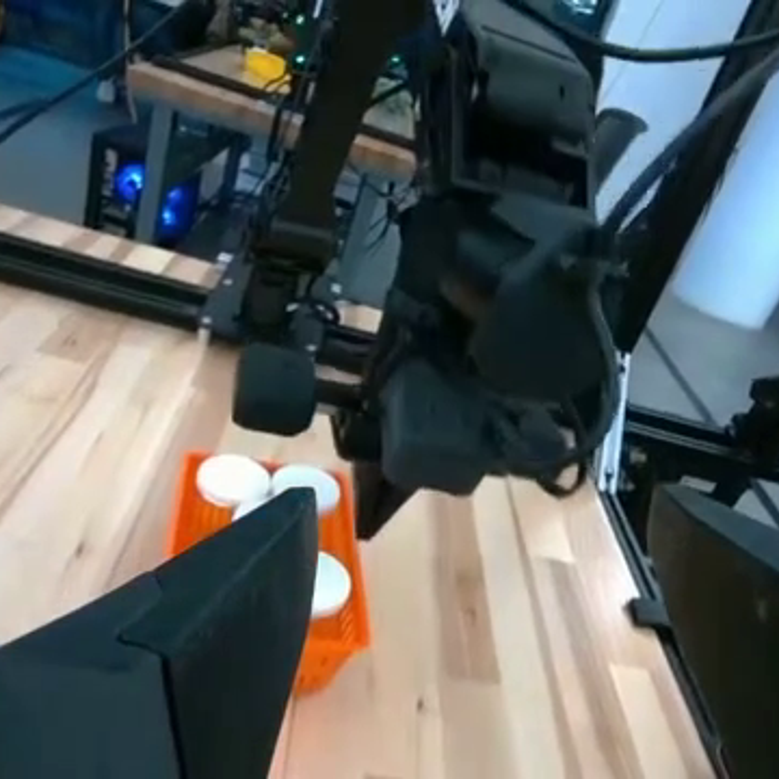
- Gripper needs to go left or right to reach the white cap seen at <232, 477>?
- Left
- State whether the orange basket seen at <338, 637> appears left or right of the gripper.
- Left
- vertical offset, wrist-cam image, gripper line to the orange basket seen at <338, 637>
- 201 mm down
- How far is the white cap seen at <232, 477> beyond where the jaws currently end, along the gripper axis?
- Around 302 mm
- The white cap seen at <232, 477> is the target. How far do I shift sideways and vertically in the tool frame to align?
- 134 mm left, 143 mm down
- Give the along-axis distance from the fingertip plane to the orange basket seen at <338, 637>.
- Around 221 mm
